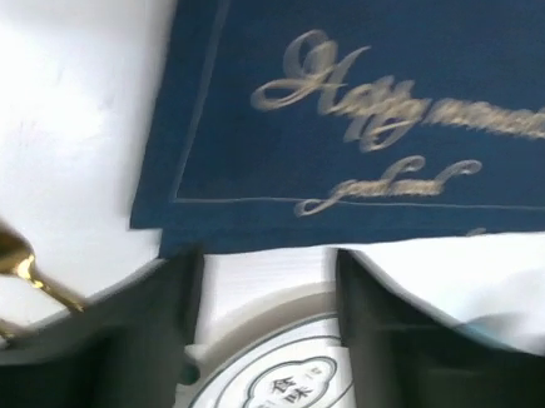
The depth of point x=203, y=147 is 9 in.
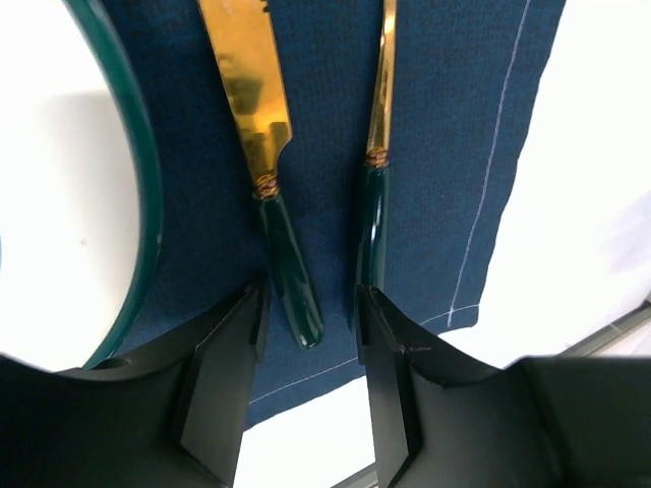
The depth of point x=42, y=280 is 4 in.
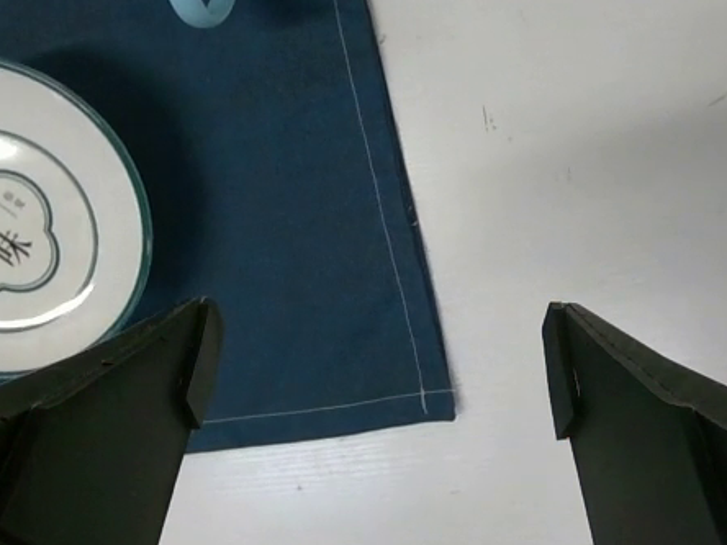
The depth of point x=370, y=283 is 15 in.
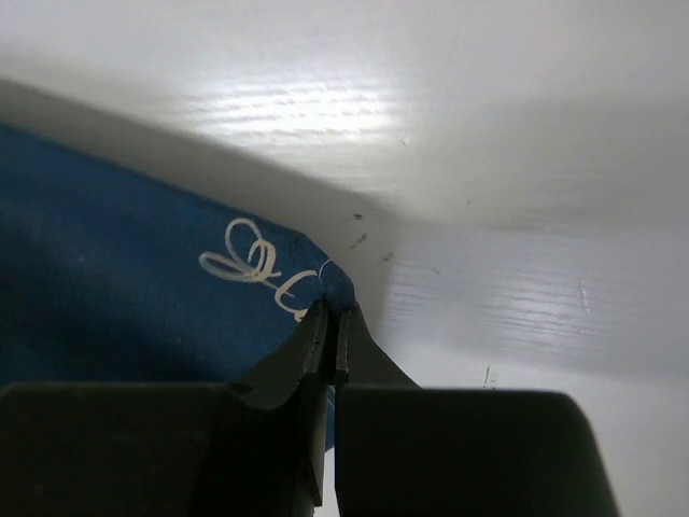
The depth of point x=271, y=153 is 7 in.
